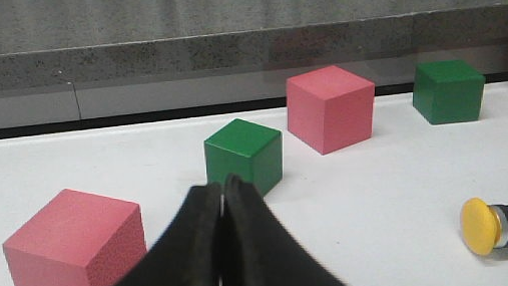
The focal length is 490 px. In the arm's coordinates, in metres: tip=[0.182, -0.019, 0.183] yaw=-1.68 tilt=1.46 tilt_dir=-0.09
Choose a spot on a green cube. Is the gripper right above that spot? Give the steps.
Green cube: pixel (448, 86)
Spot straight below the gripper: below the image
Gap right in the image ~ 0.213 m
Gap up in the image ~ 0.350 m
Image right, in the arm's axes = (cos(yaw), sin(yaw)) = (cos(-1.68), sin(-1.68)) = (-0.109, -0.994)
Image up, in the arm's axes = (-sin(yaw), cos(yaw)) = (0.994, -0.109)
Move = gap right * image right + gap up * image up = 0.213 * (-0.109, -0.994) + 0.350 * (0.994, -0.109) = (0.325, -0.250) m
Goal = tip + move = (0.182, -0.019) + (0.325, -0.250) = (0.507, -0.269) m
Distance to move = sqrt(0.325**2 + (-0.250)**2) = 0.410 m
Lined up (within 0.02 m)? 0.410 >= 0.02, so no
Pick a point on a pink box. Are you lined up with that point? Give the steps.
Pink box: pixel (78, 245)
Spot straight below the gripper: below the image
Gap right in the image ~ -0.094 m
Gap up in the image ~ 0.139 m
Image right, in the arm's axes = (cos(yaw), sin(yaw)) = (cos(-1.68), sin(-1.68)) = (-0.109, -0.994)
Image up, in the arm's axes = (-sin(yaw), cos(yaw)) = (0.994, -0.109)
Move = gap right * image right + gap up * image up = -0.094 * (-0.109, -0.994) + 0.139 * (0.994, -0.109) = (0.148, 0.078) m
Goal = tip + move = (0.182, -0.019) + (0.148, 0.078) = (0.330, 0.059) m
Distance to move = sqrt(0.148**2 + 0.078**2) = 0.167 m
Lined up (within 0.02 m)? 0.167 >= 0.02, so no
